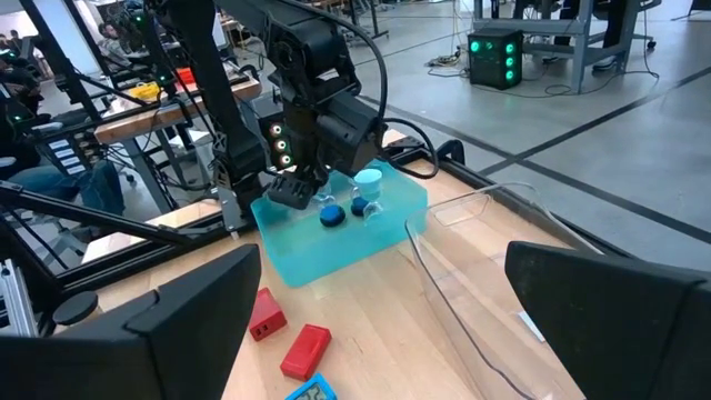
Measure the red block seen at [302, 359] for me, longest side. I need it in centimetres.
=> 6.1 cm.
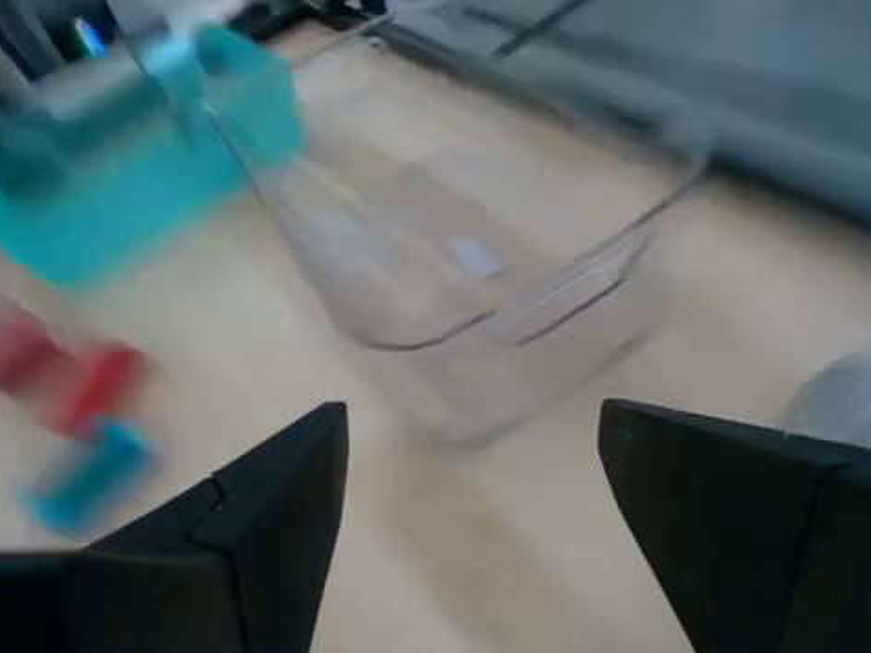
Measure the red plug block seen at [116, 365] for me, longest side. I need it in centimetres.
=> 6.3 cm.
